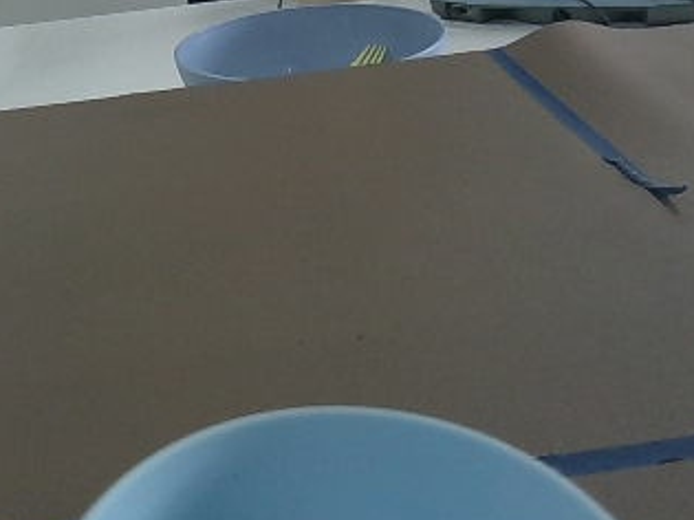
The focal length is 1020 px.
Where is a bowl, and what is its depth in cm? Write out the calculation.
Pixel: (287, 40)
Opposite edges: (174, 57), (438, 21)
Apparent size = √((438 - 174)² + (57 - 21)²) = 266 px
True size ≈ 19.7 cm
Distance from the camera = focal length · true size / apparent size = 1020 · 19.7 / 266 = 75.5 cm
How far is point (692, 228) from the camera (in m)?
0.411
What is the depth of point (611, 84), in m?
0.568
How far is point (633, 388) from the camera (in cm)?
32.2
